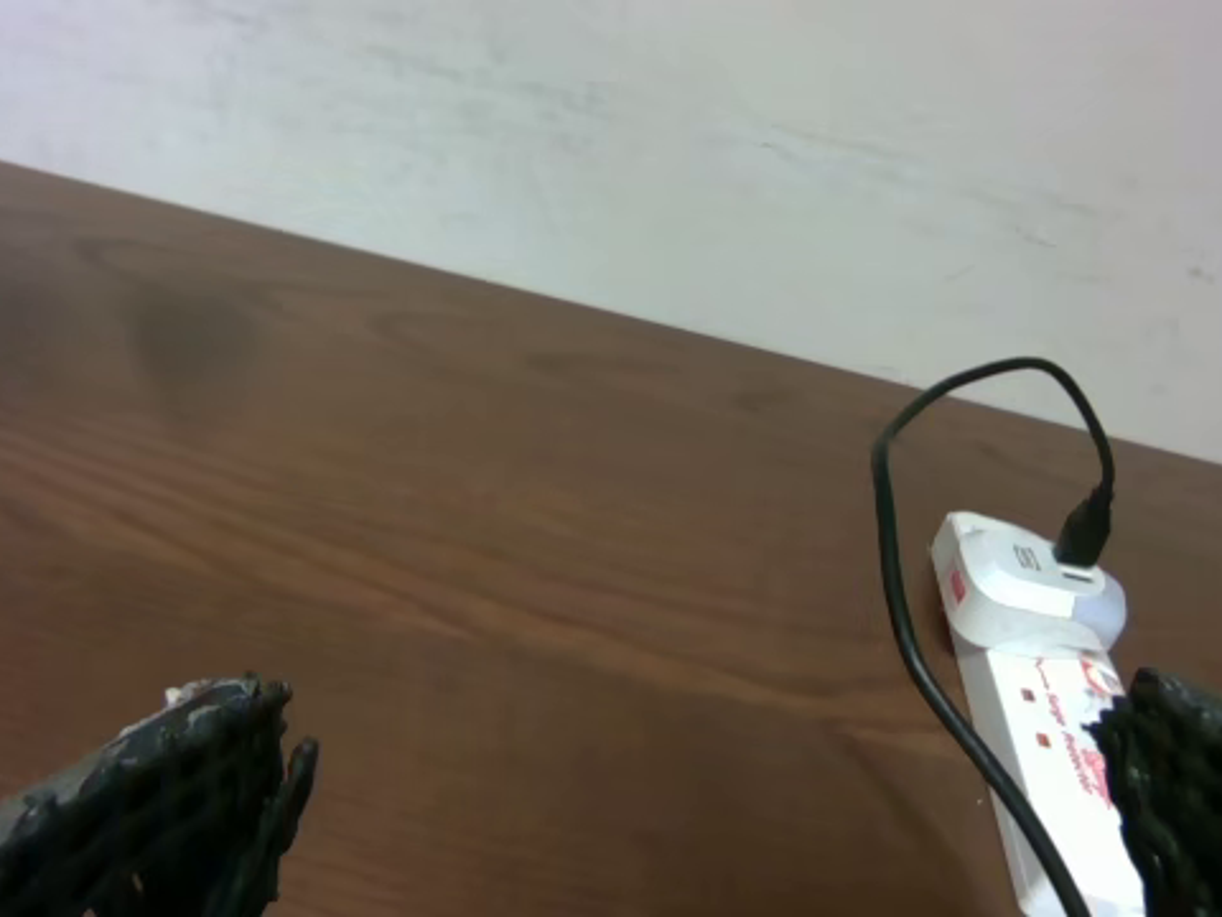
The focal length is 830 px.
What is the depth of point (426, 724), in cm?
27.9
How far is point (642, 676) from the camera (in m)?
0.317
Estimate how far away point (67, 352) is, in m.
0.424
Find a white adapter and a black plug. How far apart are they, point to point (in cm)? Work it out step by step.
White adapter: pixel (1032, 610), depth ≈ 32.5 cm
Black plug: pixel (1083, 536), depth ≈ 33.5 cm
Gap in the image plane ≈ 3.8 cm
Depth gap = 33.5 - 32.5 = 1.0 cm
Straight-line distance = √(gap in the image plane² + depth gap²) = √(3.8² + 1.0²) = 3.9 cm
